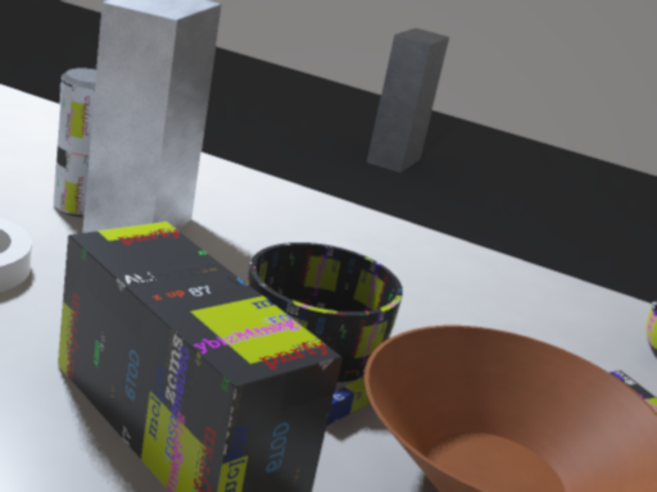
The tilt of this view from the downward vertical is 66 degrees.
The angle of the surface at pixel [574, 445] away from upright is 43 degrees.
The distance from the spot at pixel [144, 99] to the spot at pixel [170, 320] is 0.302 metres.
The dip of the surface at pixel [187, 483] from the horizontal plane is 90 degrees.
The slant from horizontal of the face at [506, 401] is 47 degrees.
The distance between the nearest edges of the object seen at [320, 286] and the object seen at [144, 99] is 0.124 metres.
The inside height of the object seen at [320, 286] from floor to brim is 0.060 metres.
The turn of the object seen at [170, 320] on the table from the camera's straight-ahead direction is 45 degrees.
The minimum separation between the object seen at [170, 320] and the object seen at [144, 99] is 0.147 metres.
